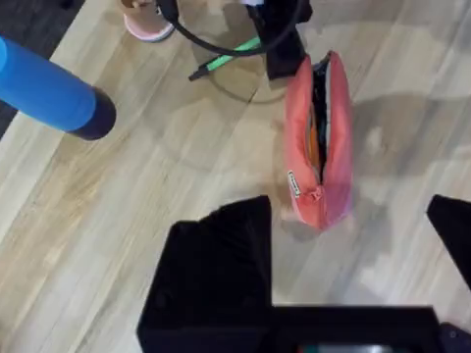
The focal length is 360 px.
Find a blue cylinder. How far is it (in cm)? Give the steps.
Pixel: (31, 83)
Endpoints: (22, 112), (50, 61)
Apparent size = sqrt((50 - 22)^2 + (112 - 61)^2) = 58 px
Actual size ≈ 6.7 cm
Distance = focal length * actual size / apparent size = 360 * 6.7 / 58 = 41.6 cm
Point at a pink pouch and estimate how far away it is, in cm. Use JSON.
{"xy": [319, 137], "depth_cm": 46.5}
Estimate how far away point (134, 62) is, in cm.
55.4
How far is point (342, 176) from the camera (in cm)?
45.2
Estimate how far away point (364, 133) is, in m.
0.519
